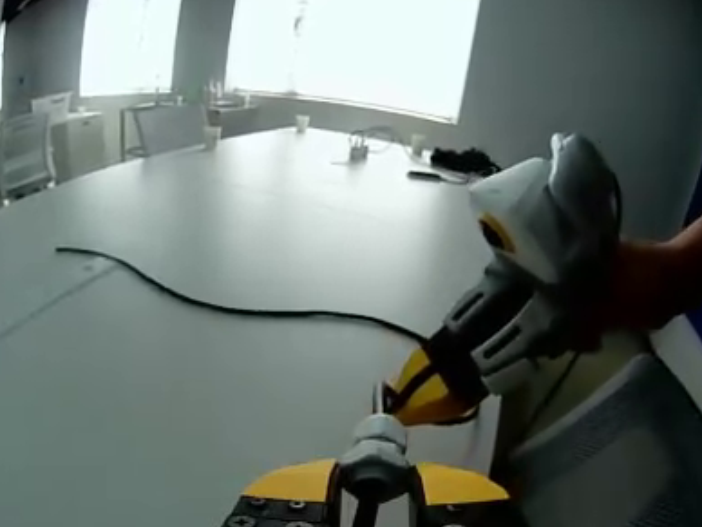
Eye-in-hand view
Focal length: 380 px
Find the gland and give the pixel.
Answer:
<377, 457>
What's the depth of the spot at pixel <536, 51> in this frame? A rough figure will do.
Answer:
71 inches
What's the depth of the spot at pixel <444, 393> in this frame? A rough figure will do.
Answer:
8 inches
